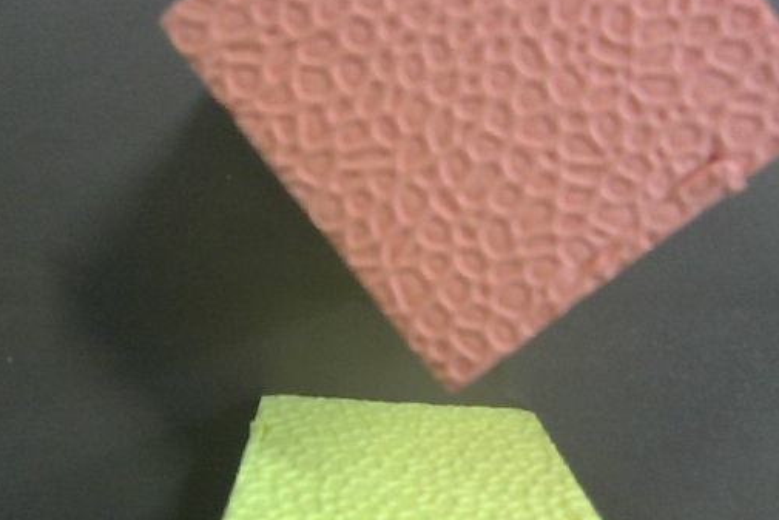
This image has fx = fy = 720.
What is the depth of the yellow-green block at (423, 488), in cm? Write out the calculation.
Actual span: about 6.0 cm
Edge pixels: (233, 488), (582, 488)
Span in the image = 582 - 233 = 349 px
Distance = focal length * actual span / span in the image = 720 * 6.0 / 349 = 12.4 cm
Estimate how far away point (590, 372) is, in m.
0.156
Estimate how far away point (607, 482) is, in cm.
15.9
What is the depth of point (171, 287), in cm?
15.5
